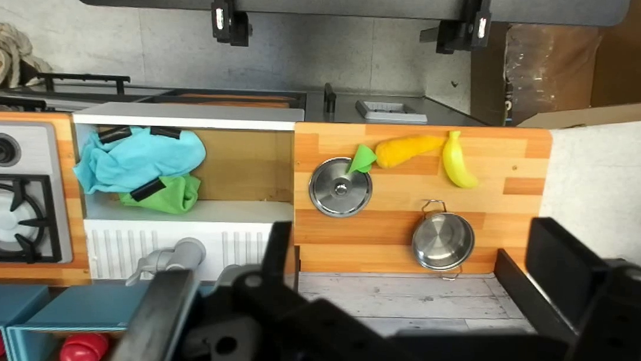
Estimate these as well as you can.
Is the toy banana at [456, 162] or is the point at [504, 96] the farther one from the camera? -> The point at [504, 96] sits farther back.
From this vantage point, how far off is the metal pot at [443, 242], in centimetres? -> Roughly 68.6 cm.
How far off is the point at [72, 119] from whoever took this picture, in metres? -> It's 0.654 m away.
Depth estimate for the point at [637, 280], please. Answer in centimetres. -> I'd say 11.0 cm.
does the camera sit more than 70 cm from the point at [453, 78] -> yes
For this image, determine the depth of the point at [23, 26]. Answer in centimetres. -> Roughly 118.0 cm.
